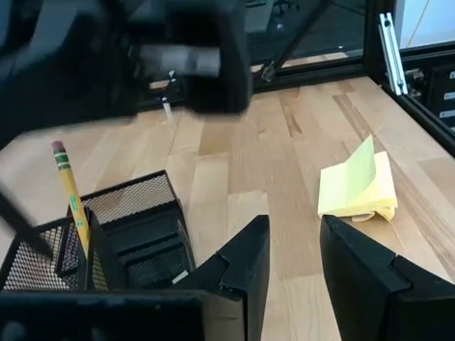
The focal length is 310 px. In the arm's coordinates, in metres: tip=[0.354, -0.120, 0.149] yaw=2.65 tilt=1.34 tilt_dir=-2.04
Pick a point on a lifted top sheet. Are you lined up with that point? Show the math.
Lifted top sheet: pixel (362, 164)
Going straight down, the gripper lands: below the picture
Gap right in the picture ≈ 0.083 m
Gap up in the picture ≈ 0.197 m
Picture right, in the arm's axes = (cos(yaw), sin(yaw)) = (cos(2.65), sin(2.65)) = (-0.882, 0.472)
Picture up, in the arm's axes = (-sin(yaw), cos(yaw)) = (-0.472, -0.882)
Move = gap right * picture right + gap up * picture up = 0.083 * (-0.882, 0.472) + 0.197 * (-0.472, -0.882) = (-0.166, -0.135) m
New position = tip + move = (0.354, -0.120) + (-0.166, -0.135) = (0.188, -0.255) m
Distance to move = sqrt((-0.166)^2 + (-0.135)^2) = 0.214 m
Lined up (within 0.02 m)? 0.214 >= 0.02, so no
